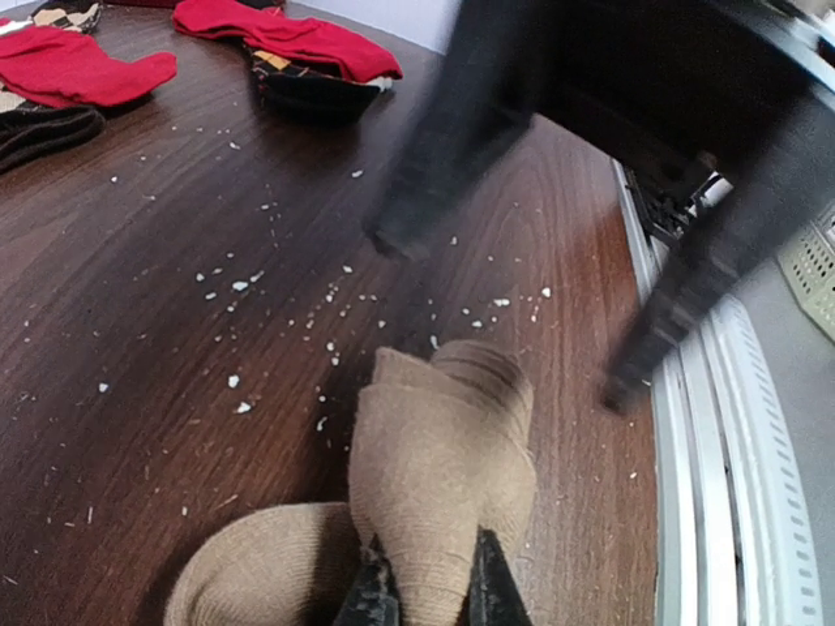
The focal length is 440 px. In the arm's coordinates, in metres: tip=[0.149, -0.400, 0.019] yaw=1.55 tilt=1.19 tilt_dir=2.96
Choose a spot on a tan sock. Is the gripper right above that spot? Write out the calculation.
Tan sock: pixel (441, 468)
Spot straight below the gripper: (433, 550)
Gap right in the image ≈ -0.004 m
Gap up in the image ≈ 0.014 m
Image right, in the arm's axes = (cos(yaw), sin(yaw)) = (cos(1.55), sin(1.55)) = (0.021, 1.000)
Image up, in the arm's axes = (-sin(yaw), cos(yaw)) = (-1.000, 0.021)
Move = gap right × image right + gap up × image up = -0.004 × (0.021, 1.000) + 0.014 × (-1.000, 0.021) = (-0.014, -0.004) m
Goal = tip + move = (0.149, -0.400) + (-0.014, -0.004) = (0.135, -0.404) m
Length of the move = √((-0.014)² + (-0.004)²) = 0.015 m
Lined up (within 0.02 m)? 0.015 < 0.02, so yes
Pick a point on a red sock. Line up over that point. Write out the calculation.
Red sock: pixel (311, 39)
Spot straight below the gripper: (433, 550)
Gap right in the image ≈ -0.108 m
Gap up in the image ≈ 0.350 m
Image right, in the arm's axes = (cos(yaw), sin(yaw)) = (cos(1.55), sin(1.55)) = (0.021, 1.000)
Image up, in the arm's axes = (-sin(yaw), cos(yaw)) = (-1.000, 0.021)
Move = gap right × image right + gap up × image up = -0.108 × (0.021, 1.000) + 0.350 × (-1.000, 0.021) = (-0.352, -0.101) m
Goal = tip + move = (0.149, -0.400) + (-0.352, -0.101) = (-0.203, -0.501) m
Length of the move = √((-0.352)² + (-0.101)²) = 0.366 m
Lined up before the move (within 0.02 m)? 0.366 ≥ 0.02, so no
